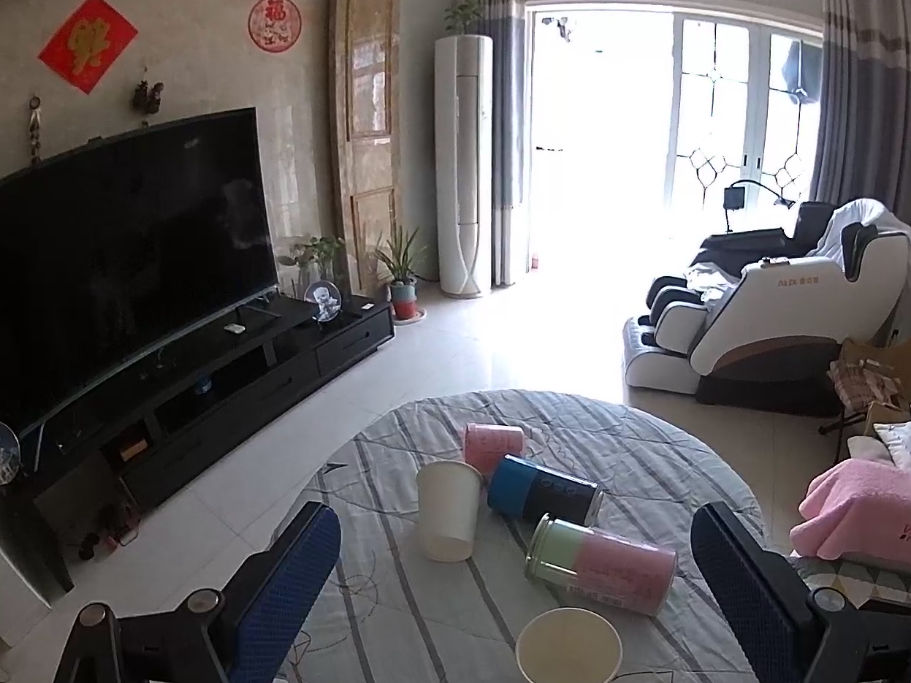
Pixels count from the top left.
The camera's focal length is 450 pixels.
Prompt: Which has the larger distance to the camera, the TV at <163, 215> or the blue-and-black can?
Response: TV

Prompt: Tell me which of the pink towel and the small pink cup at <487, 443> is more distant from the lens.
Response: pink towel

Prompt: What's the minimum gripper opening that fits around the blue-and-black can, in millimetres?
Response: 57

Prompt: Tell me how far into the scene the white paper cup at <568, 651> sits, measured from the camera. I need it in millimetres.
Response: 276

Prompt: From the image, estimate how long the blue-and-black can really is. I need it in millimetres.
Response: 114

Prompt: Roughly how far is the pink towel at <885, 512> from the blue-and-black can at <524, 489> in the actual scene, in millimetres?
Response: 784

